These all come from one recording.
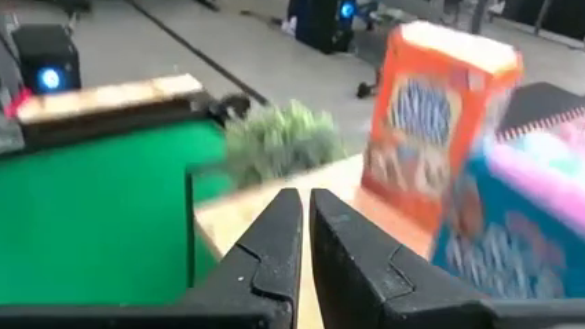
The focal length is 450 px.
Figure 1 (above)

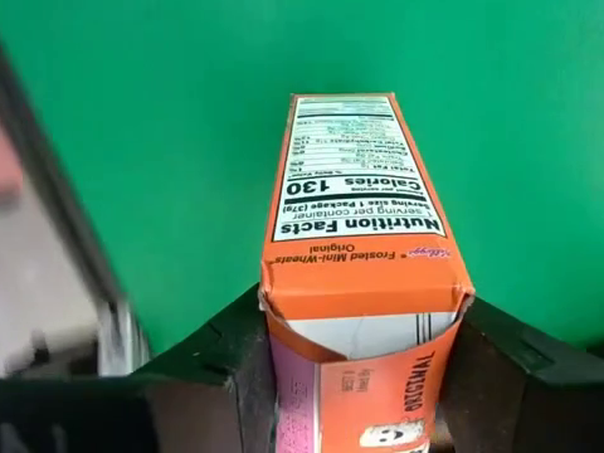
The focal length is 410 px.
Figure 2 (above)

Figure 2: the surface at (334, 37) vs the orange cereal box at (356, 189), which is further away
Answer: My answer is the surface at (334, 37).
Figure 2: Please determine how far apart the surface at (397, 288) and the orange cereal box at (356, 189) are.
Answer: My estimate is 28 mm.
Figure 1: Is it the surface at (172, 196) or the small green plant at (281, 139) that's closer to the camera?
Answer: That's the small green plant at (281, 139).
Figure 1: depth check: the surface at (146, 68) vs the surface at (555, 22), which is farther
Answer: My answer is the surface at (555, 22).
